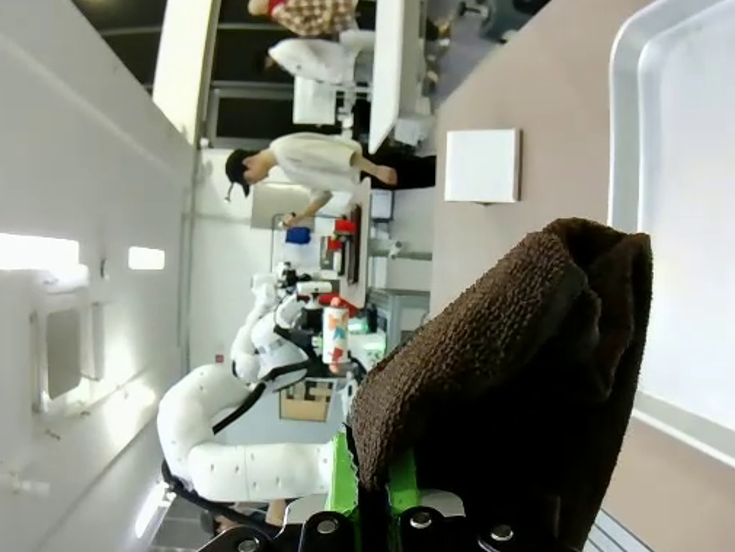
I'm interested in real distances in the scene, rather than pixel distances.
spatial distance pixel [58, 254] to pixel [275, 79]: 3.9 metres
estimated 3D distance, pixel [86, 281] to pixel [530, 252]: 3.6 metres
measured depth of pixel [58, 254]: 2.8 metres
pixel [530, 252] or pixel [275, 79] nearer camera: pixel [530, 252]
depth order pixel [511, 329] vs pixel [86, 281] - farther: pixel [86, 281]
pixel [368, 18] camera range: 4.2 metres
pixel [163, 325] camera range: 5.0 metres
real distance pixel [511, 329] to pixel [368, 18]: 4.6 metres
